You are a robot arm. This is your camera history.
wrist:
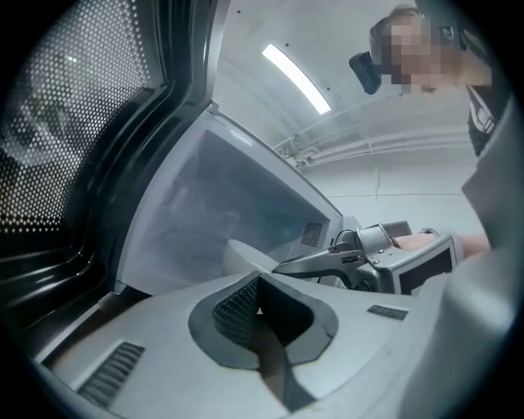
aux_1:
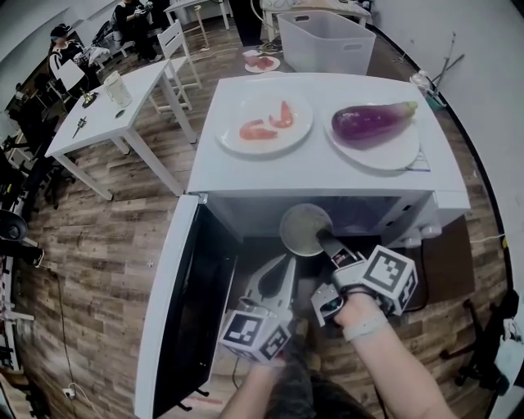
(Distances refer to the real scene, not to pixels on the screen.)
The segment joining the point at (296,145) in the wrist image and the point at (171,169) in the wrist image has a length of 3226 mm.
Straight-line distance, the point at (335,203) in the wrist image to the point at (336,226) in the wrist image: 2159 mm.
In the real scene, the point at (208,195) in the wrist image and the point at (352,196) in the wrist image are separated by 2316 mm, point to point.
